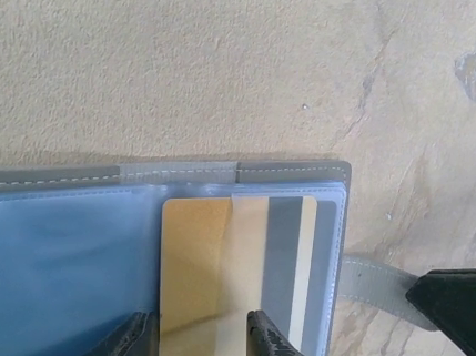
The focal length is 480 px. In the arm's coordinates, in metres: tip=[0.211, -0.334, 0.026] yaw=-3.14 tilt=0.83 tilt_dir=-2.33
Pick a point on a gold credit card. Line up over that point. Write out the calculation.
Gold credit card: at (198, 248)
Spot straight below the gripper: (190, 316)
Offset right in the picture ≈ 0.002 m
Offset up in the picture ≈ 0.022 m
Picture right, in the arm's axes = (cos(yaw), sin(yaw)) = (cos(-3.14), sin(-3.14)) = (-1.000, -0.002)
Picture up, in the arm's axes = (-sin(yaw), cos(yaw)) = (0.002, -1.000)
Move = offset right · picture right + offset up · picture up = 0.002 · (-1.000, -0.002) + 0.022 · (0.002, -1.000) = (-0.002, -0.022) m
New position = tip + move = (0.211, -0.334) + (-0.002, -0.022) = (0.209, -0.356) m
Distance to move = √((-0.002)² + (-0.022)²) = 0.022 m
Already lined up (within 0.02 m)? 0.022 ≥ 0.02, so no
